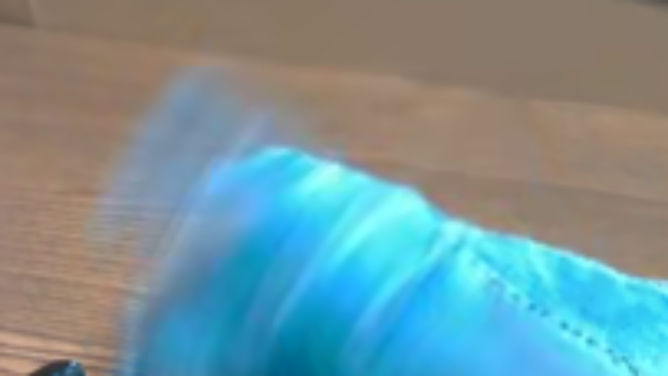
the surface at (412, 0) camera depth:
55.7 cm
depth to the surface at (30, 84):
55.6 cm
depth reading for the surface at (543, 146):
50.1 cm
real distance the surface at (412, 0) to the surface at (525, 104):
13.6 cm
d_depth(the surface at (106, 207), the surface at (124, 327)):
8.3 cm
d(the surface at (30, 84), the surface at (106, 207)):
20.1 cm
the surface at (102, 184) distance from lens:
43.8 cm
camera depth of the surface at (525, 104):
56.4 cm
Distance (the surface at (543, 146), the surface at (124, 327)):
33.4 cm
